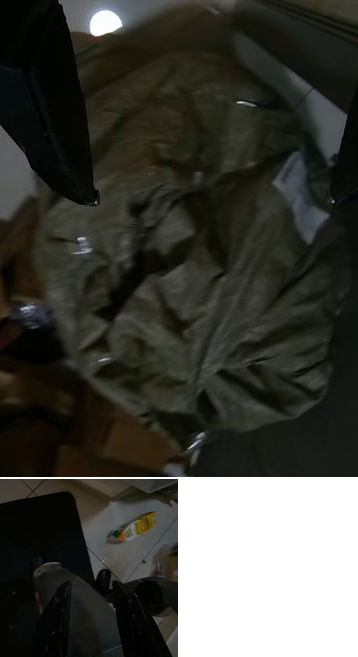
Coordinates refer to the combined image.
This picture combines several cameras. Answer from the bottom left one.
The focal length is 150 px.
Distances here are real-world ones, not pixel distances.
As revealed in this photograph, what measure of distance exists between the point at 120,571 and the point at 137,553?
134 mm

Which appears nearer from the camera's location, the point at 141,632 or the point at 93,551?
the point at 141,632

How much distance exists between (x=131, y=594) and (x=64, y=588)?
0.135 feet

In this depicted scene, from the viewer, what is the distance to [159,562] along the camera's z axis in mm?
819

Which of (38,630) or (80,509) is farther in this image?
(80,509)

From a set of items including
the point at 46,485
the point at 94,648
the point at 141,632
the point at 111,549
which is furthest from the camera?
the point at 111,549

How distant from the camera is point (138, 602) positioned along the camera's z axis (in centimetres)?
8.3

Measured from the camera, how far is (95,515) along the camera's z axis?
662 millimetres

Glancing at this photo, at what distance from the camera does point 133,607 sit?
0.080m

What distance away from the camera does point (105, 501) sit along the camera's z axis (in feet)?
2.181

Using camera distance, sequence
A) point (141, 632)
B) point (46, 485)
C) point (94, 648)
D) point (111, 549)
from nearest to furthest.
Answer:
point (141, 632)
point (94, 648)
point (46, 485)
point (111, 549)

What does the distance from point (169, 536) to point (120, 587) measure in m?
0.864

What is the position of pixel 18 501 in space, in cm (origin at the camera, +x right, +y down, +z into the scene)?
(-26.6, -25.4, 54.5)

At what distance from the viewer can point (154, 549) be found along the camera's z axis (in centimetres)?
81.0

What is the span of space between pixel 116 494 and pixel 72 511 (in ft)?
0.613

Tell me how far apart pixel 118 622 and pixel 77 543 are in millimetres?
581

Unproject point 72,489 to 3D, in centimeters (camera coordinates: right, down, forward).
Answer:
(-6.9, -32.6, 60.7)

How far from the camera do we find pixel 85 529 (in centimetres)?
65.6

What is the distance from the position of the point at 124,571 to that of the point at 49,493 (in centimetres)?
49.6

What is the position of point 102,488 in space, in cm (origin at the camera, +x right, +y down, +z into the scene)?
(5.4, -30.4, 56.9)

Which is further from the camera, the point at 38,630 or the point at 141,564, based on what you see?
the point at 141,564

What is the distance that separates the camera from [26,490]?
0.552 metres

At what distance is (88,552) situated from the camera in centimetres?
67.9
